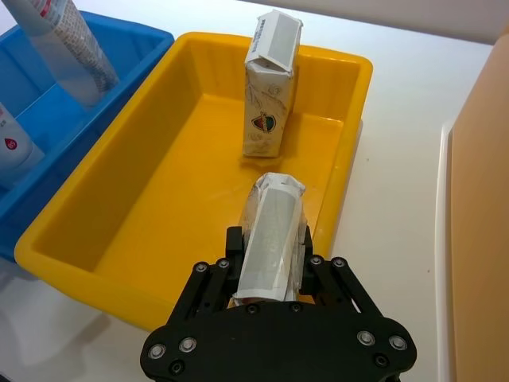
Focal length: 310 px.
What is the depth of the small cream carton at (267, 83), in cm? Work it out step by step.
Real size ≈ 3.5 cm
Edge pixels: (246, 81), (294, 87)
Size in the image = √((294 - 246)² + (87 - 81)²) = 48 px
Distance = focal length × real size / size in the image = 310 × 3.5 / 48 = 22.6 cm
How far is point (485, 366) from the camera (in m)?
0.160
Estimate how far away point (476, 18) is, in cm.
35.1
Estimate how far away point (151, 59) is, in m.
0.276
